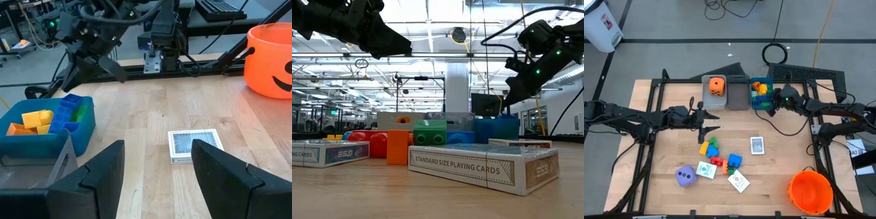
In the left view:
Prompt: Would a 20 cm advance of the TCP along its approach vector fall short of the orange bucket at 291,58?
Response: Yep

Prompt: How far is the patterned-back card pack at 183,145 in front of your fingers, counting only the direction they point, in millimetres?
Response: ~215 mm

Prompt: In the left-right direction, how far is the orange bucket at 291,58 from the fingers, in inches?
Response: Right by 11.3 in

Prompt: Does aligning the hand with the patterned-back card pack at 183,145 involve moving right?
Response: Yep

